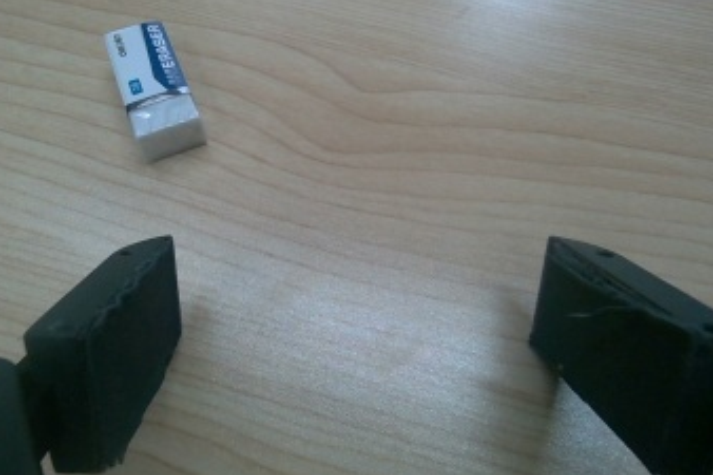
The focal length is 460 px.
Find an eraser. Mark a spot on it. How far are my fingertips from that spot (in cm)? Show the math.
Where the fingertips would meet: pixel (353, 271), depth ≈ 11.2 cm
Eraser: pixel (155, 93), depth ≈ 12.1 cm
Forward = object depth − fingertip depth = 12.1 − 11.2 = 0.9 cm
Right of the fingertips ≈ -5.2 cm
Down from the fingertips ≈ -4.6 cm
Distance = √(forward² + right² + down²) = √(0.9² + (-5.2)² + (-4.6)²) = 7.0 cm
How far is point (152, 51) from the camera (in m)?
0.13
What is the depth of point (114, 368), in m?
0.07
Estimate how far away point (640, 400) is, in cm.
6.6
